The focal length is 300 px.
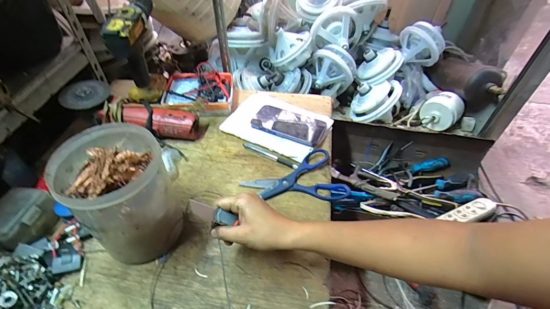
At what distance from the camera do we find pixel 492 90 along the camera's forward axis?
750 mm

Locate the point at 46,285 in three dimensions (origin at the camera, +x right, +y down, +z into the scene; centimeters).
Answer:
(-33.2, 19.0, 43.1)

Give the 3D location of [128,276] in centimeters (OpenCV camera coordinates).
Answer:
(-22.6, 18.8, 45.8)

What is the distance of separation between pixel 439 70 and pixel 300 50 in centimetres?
45.1

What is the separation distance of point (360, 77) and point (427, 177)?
0.360 m

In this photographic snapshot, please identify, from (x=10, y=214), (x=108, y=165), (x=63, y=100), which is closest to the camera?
(x=108, y=165)

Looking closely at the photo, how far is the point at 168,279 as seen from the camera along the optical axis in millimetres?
454

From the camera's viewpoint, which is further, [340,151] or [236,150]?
[340,151]

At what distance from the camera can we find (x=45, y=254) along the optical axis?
45.8 cm

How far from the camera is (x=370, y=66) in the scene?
90.7 centimetres

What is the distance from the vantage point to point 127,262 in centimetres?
46.7

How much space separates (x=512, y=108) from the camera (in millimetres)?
735

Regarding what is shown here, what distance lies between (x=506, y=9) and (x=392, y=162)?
53.1 centimetres

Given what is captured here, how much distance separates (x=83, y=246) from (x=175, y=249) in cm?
14.9

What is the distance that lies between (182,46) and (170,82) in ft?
1.079

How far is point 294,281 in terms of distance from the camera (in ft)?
1.484

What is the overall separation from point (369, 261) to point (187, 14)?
2.468 feet

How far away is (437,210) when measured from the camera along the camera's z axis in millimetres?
768

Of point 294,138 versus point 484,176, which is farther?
point 484,176

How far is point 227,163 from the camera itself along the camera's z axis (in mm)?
613

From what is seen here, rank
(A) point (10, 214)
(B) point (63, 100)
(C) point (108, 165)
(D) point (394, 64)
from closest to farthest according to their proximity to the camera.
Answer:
1. (C) point (108, 165)
2. (A) point (10, 214)
3. (B) point (63, 100)
4. (D) point (394, 64)

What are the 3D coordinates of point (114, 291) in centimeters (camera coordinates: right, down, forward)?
(-23.9, 20.4, 44.2)

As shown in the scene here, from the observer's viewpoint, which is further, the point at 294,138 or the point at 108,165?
the point at 294,138
